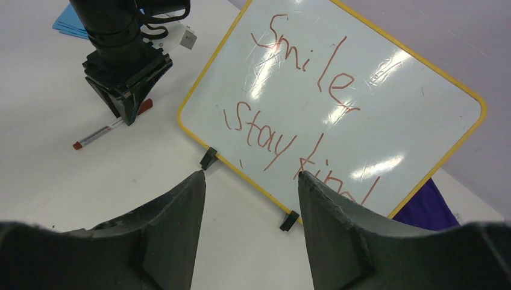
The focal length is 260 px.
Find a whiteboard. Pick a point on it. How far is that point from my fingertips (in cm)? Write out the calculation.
Where the fingertips would meet: at (251, 175), depth ≈ 15.0 cm
Whiteboard: at (316, 99), depth ≈ 36.5 cm
Ahead = object depth - fingertip depth = 36.5 - 15.0 = 21.5 cm
Right of the fingertips ≈ 8.9 cm
Down from the fingertips ≈ -8.2 cm
Straight-line distance = √(ahead² + right² + down²) = √(21.5² + 8.9² + (-8.2)²) = 24.7 cm
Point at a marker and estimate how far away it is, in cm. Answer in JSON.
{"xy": [87, 138], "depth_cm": 37.6}
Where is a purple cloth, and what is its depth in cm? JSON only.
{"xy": [425, 214], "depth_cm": 50.6}
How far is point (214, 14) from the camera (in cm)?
70.4
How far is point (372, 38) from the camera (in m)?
0.342
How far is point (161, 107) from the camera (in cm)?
45.8
